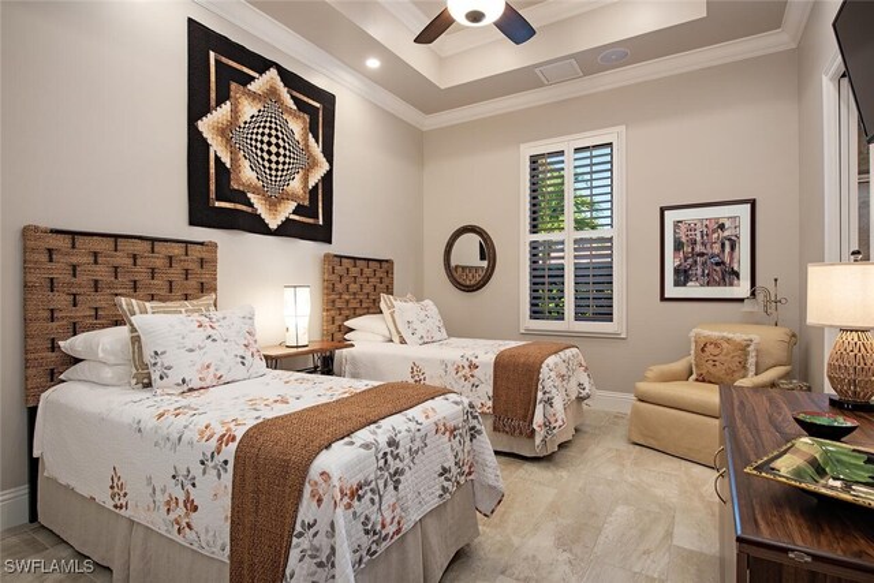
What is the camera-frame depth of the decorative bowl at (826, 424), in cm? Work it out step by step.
Edges: (792, 418), (858, 428)
Real size across the line of sight: about 18.7 cm
Apparent size = sqrt((858 - 792)^2 + (428 - 418)^2) = 67 px
Focal length: about 450 px
Distance from the camera = focal length * real size / apparent size = 450 * 18.7 / 67 = 125.6 cm
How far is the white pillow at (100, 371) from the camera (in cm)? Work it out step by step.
Edges: (60, 374), (131, 382)
Real size across the line of sight: about 33.8 cm
Apparent size = sqrt((131 - 60)^2 + (382 - 374)^2) = 71 px
Distance from the camera = focal length * real size / apparent size = 450 * 33.8 / 71 = 214.2 cm
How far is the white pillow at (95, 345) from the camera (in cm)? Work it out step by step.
Edges: (60, 348), (130, 341)
Real size across the line of sight: about 34.2 cm
Apparent size = sqrt((130 - 60)^2 + (348 - 341)^2) = 70 px
Distance from the camera = focal length * real size / apparent size = 450 * 34.2 / 70 = 219.9 cm
